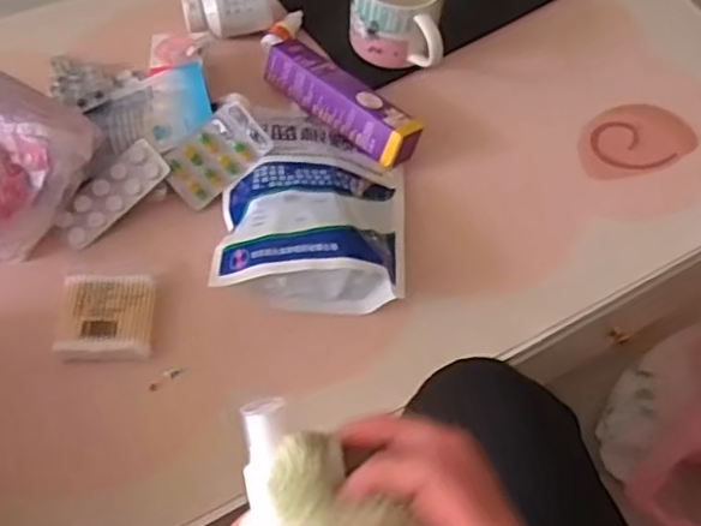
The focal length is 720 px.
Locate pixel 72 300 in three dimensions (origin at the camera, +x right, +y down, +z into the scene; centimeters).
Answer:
(-23.9, 3.2, 61.9)

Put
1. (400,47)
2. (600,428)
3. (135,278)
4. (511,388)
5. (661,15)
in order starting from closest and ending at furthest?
(511,388) → (135,278) → (400,47) → (661,15) → (600,428)

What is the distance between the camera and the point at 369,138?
71.3 centimetres

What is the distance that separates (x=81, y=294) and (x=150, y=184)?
122 millimetres

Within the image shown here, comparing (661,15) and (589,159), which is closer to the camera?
(589,159)

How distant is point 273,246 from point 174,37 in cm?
28.3

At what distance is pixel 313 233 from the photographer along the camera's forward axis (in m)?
0.618

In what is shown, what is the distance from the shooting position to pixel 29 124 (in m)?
0.602

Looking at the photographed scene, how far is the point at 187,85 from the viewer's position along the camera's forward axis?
0.692 metres

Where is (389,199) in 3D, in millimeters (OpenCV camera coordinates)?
(37, -60, 685)

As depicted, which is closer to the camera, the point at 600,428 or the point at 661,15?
the point at 661,15

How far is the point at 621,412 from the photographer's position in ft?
3.037

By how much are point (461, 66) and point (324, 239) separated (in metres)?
0.312

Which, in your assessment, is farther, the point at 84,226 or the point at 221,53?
the point at 221,53

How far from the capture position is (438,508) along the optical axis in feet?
0.902

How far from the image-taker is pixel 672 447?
34.58 inches

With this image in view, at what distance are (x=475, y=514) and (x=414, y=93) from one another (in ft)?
1.904

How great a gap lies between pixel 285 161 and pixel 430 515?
17.90 inches

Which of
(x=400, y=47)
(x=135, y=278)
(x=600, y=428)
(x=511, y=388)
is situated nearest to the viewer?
(x=511, y=388)

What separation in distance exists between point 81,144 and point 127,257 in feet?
0.368

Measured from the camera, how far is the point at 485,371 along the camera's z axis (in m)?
0.501

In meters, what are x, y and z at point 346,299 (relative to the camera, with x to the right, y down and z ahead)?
(-0.004, 0.032, 0.631)

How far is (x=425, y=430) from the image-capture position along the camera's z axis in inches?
11.92
